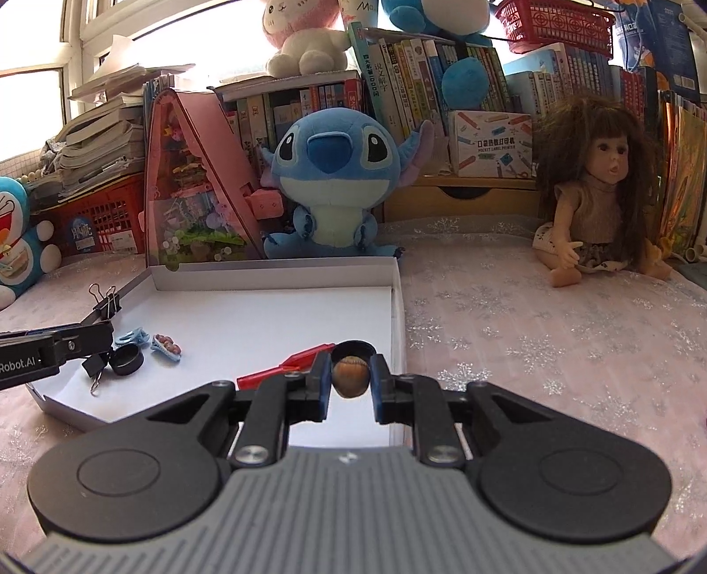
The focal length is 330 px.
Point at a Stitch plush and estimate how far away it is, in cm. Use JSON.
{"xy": [337, 162], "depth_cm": 32.3}
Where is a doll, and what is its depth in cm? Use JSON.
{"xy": [595, 180], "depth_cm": 30.5}
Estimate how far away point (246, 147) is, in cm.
45.0
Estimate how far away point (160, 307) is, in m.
0.326
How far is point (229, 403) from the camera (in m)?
0.079
